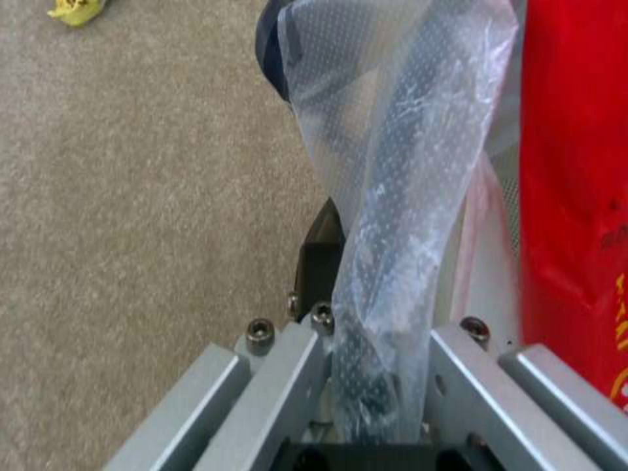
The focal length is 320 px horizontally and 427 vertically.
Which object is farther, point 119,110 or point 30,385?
point 119,110

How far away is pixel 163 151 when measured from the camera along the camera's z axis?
377mm

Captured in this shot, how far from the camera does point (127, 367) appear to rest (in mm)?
306

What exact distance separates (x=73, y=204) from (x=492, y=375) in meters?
0.413

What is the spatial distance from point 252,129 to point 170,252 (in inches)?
5.82

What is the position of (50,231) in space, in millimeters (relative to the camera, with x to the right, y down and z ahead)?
(-280, -5, 336)

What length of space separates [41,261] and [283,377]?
1.221 ft

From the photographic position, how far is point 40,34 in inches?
16.09

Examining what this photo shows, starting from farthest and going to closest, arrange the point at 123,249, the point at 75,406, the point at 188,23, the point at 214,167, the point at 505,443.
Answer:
1. the point at 188,23
2. the point at 214,167
3. the point at 123,249
4. the point at 75,406
5. the point at 505,443

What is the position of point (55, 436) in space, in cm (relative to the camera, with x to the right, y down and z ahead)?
(-23.2, 13.3, 28.3)

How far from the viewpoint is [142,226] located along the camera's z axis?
1.141 feet

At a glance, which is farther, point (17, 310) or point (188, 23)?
point (188, 23)

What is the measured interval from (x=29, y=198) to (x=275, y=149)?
10.70 inches

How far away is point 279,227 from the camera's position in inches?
14.27

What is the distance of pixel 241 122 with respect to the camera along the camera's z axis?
399 millimetres

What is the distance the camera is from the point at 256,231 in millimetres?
359

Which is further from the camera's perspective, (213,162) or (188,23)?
(188,23)

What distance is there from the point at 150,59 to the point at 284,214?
24.2 centimetres

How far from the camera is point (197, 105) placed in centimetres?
40.0

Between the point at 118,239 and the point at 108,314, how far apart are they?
0.203 ft

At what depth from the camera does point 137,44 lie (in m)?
0.420

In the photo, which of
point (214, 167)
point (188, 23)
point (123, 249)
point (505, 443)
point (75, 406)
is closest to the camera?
point (505, 443)

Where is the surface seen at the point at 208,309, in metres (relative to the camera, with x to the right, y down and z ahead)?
(-0.108, 0.055, 0.329)
